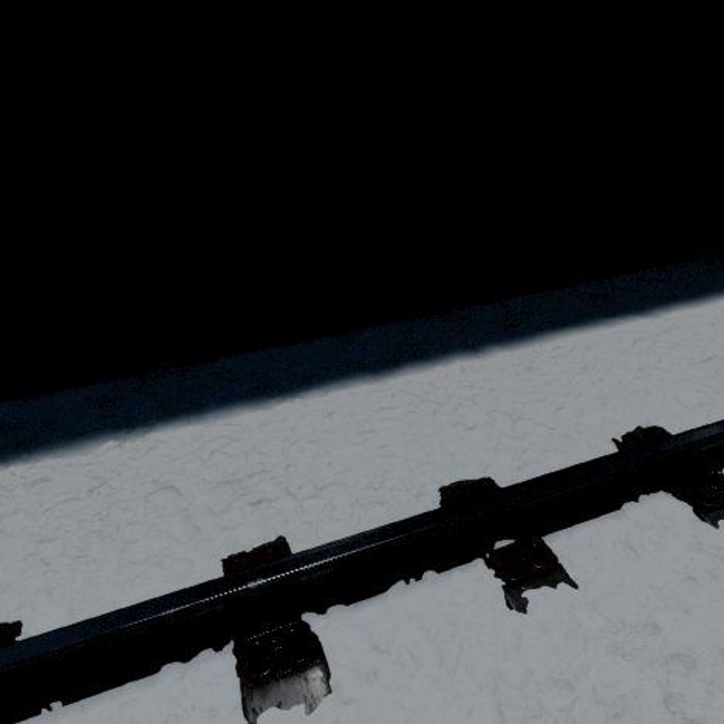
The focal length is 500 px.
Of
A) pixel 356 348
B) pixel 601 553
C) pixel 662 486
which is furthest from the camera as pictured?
pixel 356 348

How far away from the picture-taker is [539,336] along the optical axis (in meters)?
3.12

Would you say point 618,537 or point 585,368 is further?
point 585,368

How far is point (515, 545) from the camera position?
1653 mm

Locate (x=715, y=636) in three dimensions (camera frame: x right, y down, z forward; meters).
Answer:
(1.06, 0.83, 1.44)

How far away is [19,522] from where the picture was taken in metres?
1.81

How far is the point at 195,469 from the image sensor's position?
2.06 meters

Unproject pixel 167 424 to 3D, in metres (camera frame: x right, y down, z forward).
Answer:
(-0.97, 0.32, 2.43)

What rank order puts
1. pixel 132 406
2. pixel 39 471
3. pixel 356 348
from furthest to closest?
pixel 356 348, pixel 132 406, pixel 39 471

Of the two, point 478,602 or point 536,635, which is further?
point 478,602

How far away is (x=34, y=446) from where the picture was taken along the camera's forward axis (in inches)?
90.8

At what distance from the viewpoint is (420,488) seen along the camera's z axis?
6.28 feet

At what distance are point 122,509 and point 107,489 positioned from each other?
0.59 feet

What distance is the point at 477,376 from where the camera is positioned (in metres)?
2.68

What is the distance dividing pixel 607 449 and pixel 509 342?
1107mm

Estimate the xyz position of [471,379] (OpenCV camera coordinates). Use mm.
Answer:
(578, 108, 2658)

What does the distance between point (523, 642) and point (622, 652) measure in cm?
29

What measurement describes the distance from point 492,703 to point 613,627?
449 mm

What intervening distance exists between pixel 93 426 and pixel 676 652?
2.55m

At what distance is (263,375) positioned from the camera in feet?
9.15

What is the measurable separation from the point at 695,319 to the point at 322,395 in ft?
7.91

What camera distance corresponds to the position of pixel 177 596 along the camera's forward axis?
4.36ft
